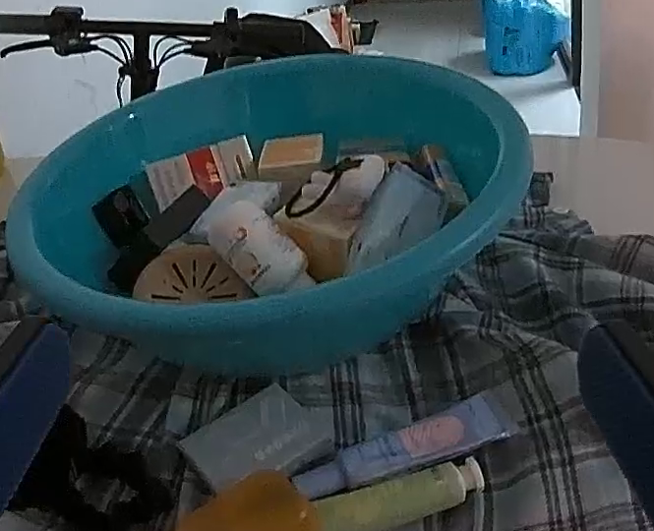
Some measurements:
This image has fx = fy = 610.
camera range to the spot at pixel <210, 6> (inches): 77.5
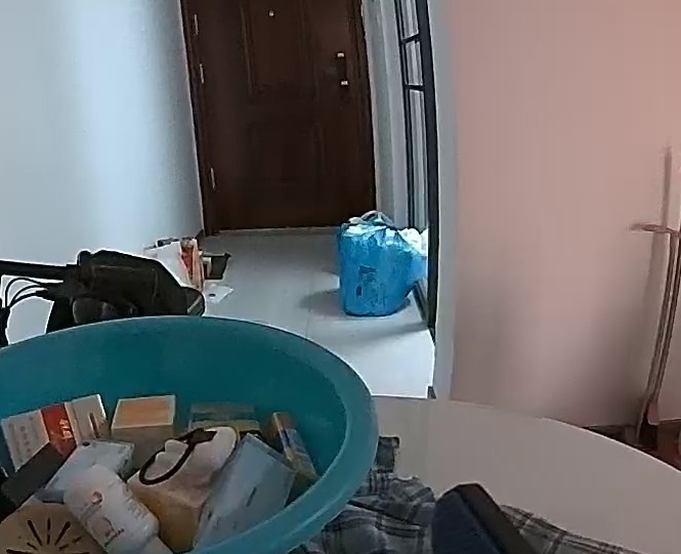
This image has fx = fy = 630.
camera range to the spot at pixel <209, 493> (inches): 14.4
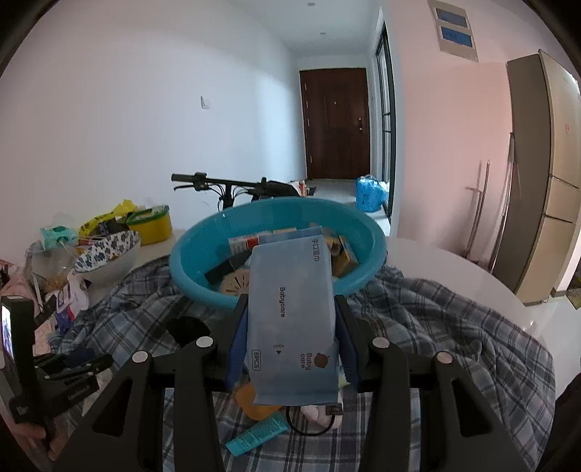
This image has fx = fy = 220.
camera range to the spot at pixel <307, 152> (inches): 155.1
